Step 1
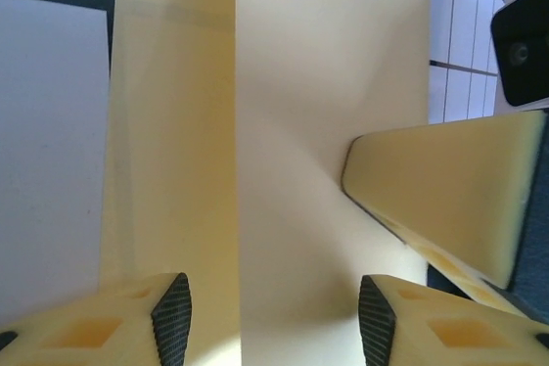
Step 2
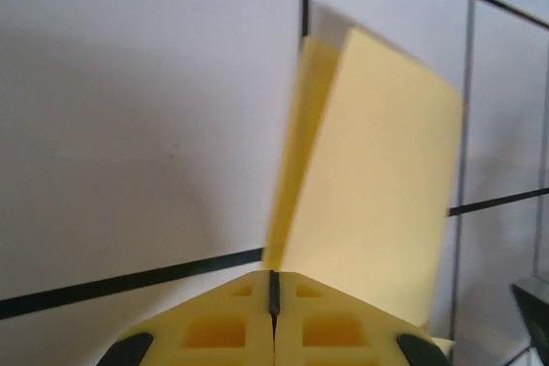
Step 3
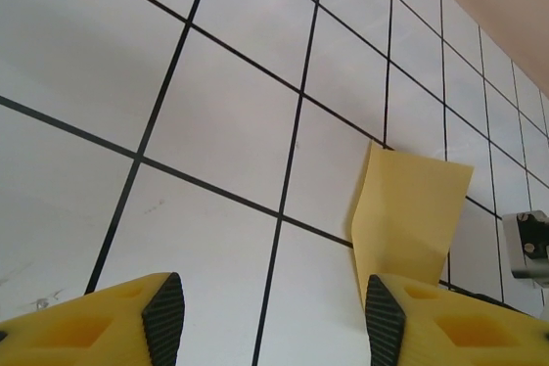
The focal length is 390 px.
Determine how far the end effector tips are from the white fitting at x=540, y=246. 8.3 inches
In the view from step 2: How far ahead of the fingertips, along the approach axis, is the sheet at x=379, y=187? 2.1 inches
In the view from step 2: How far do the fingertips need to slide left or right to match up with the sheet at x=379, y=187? 1.5 inches to the right
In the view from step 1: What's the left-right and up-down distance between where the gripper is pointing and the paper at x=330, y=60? 0.7 inches to the right; 1.8 inches up
